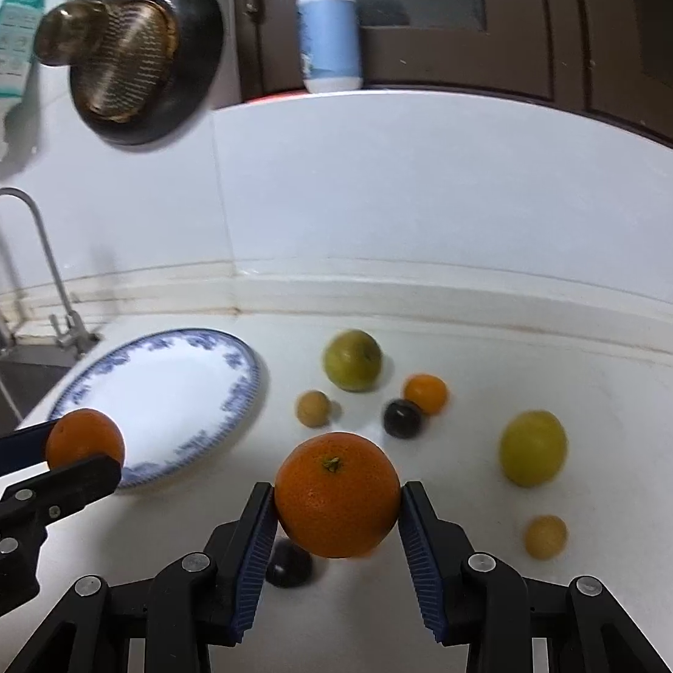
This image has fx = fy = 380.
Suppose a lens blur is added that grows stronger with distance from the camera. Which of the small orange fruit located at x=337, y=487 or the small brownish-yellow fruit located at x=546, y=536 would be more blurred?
the small brownish-yellow fruit
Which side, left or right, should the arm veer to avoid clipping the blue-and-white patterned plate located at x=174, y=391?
right
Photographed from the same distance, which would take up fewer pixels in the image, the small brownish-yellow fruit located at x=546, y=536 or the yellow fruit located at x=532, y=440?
the small brownish-yellow fruit
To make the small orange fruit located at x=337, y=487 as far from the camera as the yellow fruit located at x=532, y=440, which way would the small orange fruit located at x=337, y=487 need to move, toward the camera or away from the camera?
away from the camera
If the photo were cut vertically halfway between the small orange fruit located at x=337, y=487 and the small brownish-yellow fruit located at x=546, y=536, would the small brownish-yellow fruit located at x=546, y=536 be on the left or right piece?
right
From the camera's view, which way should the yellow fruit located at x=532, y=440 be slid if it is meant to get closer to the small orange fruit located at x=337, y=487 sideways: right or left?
left
